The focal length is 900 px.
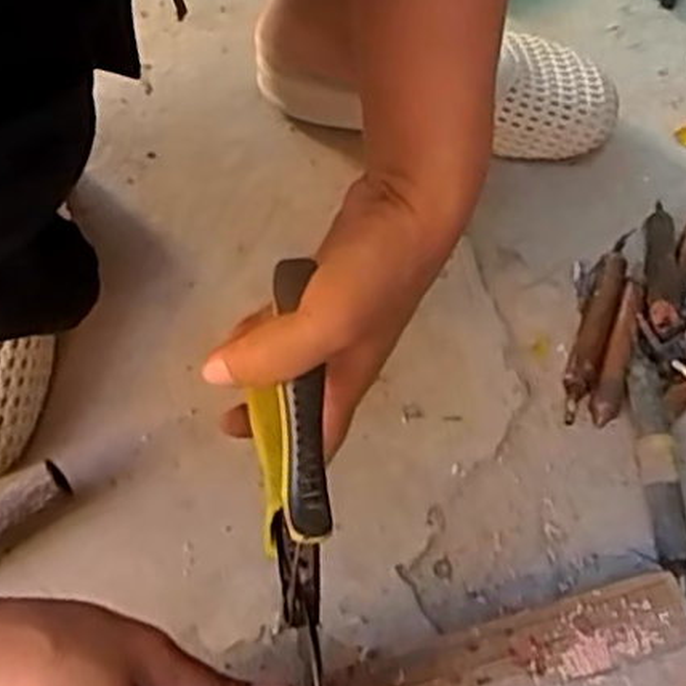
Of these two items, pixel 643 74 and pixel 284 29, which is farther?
pixel 643 74

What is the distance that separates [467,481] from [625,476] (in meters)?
0.094

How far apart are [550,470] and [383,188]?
23.8cm

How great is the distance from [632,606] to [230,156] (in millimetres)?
387

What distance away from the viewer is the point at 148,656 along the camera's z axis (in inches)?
13.15

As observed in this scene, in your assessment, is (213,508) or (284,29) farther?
(284,29)

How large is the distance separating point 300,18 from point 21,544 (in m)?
0.348

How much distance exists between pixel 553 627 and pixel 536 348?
7.10 inches

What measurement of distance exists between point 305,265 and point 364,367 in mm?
51

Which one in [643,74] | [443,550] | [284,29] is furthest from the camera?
[643,74]

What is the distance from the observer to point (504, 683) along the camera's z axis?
1.399ft

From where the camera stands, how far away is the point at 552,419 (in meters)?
0.543

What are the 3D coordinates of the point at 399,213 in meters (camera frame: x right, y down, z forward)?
(0.023, -0.051, 0.351)

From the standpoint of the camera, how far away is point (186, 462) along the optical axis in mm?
521

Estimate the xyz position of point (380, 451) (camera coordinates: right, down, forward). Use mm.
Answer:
(22, 60, 524)

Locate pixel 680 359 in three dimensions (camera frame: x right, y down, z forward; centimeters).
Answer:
(20.5, 1.0, 53.7)

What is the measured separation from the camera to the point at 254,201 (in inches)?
23.84

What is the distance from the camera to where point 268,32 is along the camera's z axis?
59.5cm

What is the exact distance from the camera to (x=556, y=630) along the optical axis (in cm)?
44.0

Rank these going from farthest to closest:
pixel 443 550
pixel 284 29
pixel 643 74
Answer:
pixel 643 74, pixel 284 29, pixel 443 550

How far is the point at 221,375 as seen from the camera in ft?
1.178

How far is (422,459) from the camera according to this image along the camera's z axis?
52.5 centimetres
